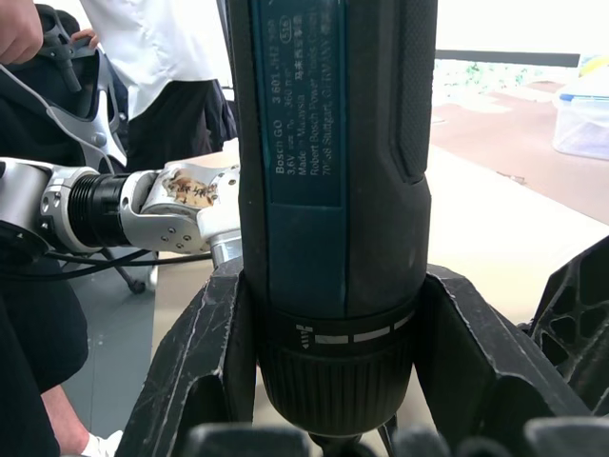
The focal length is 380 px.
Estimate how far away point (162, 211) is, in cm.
25.5
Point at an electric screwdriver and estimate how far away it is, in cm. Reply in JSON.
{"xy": [333, 73], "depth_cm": 5.7}
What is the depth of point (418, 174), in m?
0.07
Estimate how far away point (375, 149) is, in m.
0.06
